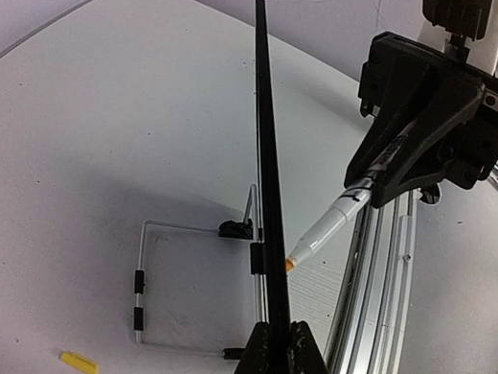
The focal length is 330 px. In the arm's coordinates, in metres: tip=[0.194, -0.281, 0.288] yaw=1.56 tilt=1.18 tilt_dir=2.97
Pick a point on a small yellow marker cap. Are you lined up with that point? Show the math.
Small yellow marker cap: pixel (70, 359)
Spot straight below the gripper: (193, 373)
Error right in the picture ≈ -0.136 m
Error up in the picture ≈ -0.013 m, ignoring height (the point only appears above the landing spot because of the viewpoint)
Picture right, in the arm's axes = (cos(yaw), sin(yaw)) = (cos(1.56), sin(1.56)) = (0.011, 1.000)
Picture up, in the arm's axes = (-sin(yaw), cos(yaw)) = (-1.000, 0.011)
Move = error right × picture right + error up × picture up = -0.136 × (0.011, 1.000) + (-0.013) × (-1.000, 0.011) = (0.012, -0.136) m
Goal = tip + move = (0.194, -0.281) + (0.012, -0.136) = (0.206, -0.417) m
Distance to move = √(0.012² + (-0.136)²) = 0.137 m
Lined up (within 0.02 m)? 0.137 ≥ 0.02, so no
